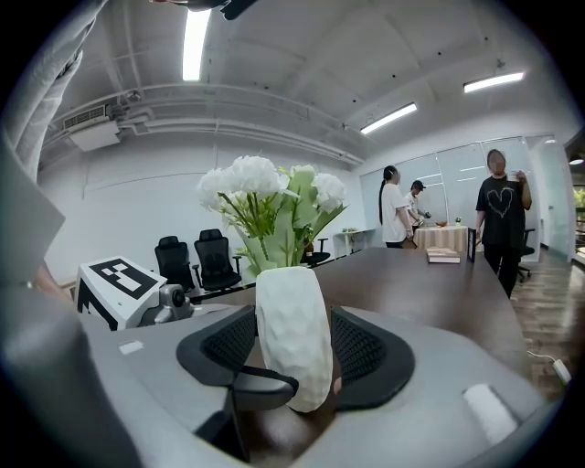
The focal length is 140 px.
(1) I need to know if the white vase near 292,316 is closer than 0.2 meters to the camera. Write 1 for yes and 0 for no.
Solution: 1
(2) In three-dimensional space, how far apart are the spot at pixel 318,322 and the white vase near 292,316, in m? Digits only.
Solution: 0.03
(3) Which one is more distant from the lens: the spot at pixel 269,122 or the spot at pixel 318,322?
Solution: spot at pixel 269,122
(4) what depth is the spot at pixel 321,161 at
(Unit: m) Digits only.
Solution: 3.33
